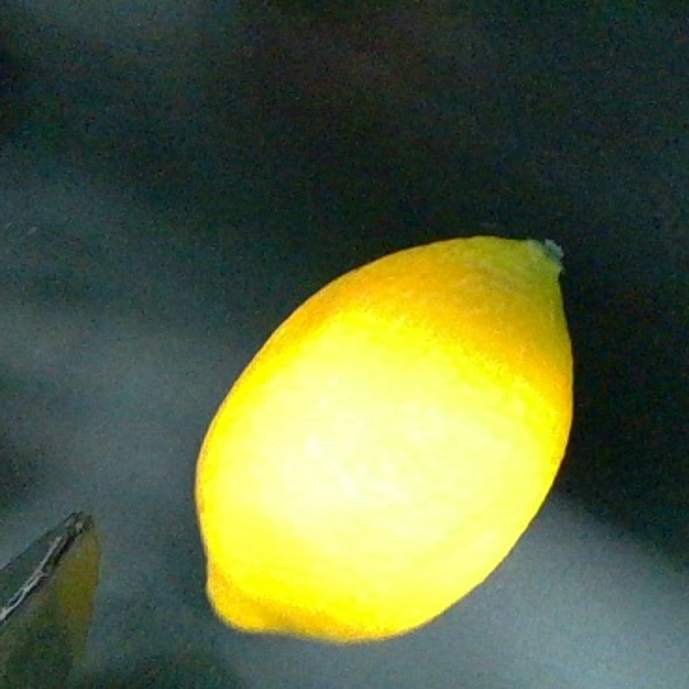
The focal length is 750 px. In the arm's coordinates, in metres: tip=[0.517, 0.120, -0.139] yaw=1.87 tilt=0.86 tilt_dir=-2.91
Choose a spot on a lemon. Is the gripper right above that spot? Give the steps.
Lemon: pixel (390, 442)
Spot straight below the gripper: (390, 557)
Error right in the picture ≈ -0.001 m
Error up in the picture ≈ 0.017 m
Picture right, in the arm's axes = (cos(yaw), sin(yaw)) = (cos(1.87), sin(1.87)) = (-0.295, 0.956)
Picture up, in the arm's axes = (-sin(yaw), cos(yaw)) = (-0.956, -0.295)
Move = error right × picture right + error up × picture up = -0.001 × (-0.295, 0.956) + 0.017 × (-0.956, -0.295) = (-0.016, -0.006) m
New position = tip + move = (0.517, 0.120) + (-0.016, -0.006) = (0.501, 0.114) m
Distance to move = √((-0.016)² + (-0.006)²) = 0.017 m
Lined up (within 0.02 m)? 0.017 < 0.02, so yes
